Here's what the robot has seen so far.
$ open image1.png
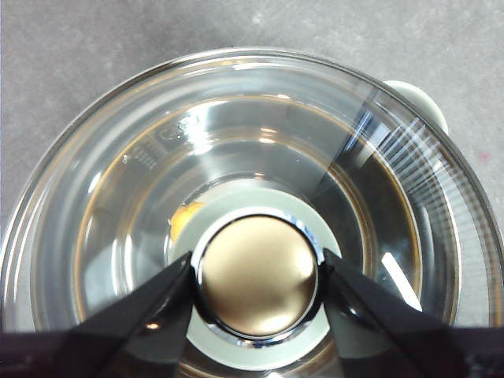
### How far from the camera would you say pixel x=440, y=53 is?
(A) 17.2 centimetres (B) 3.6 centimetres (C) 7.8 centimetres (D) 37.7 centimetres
D

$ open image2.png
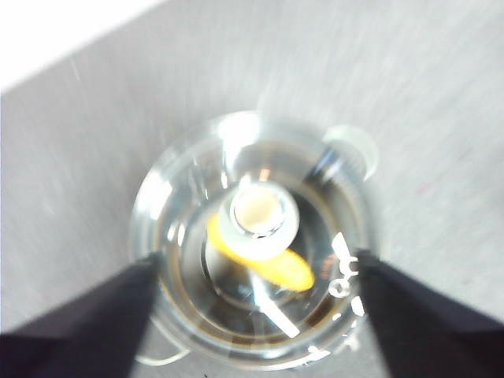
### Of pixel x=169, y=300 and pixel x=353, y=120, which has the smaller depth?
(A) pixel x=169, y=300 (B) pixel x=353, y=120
A

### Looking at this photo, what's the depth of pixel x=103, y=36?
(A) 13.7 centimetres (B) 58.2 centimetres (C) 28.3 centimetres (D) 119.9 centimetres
B

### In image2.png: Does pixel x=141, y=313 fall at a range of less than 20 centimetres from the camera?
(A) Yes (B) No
A

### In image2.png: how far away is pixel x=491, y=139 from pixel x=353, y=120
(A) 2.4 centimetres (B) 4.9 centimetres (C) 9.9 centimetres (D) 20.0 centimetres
D

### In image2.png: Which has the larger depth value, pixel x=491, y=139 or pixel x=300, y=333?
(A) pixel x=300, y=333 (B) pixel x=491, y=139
B

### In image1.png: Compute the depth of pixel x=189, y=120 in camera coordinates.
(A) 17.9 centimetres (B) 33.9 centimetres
A

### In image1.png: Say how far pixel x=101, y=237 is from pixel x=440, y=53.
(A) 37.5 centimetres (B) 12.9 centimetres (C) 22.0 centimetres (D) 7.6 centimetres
A

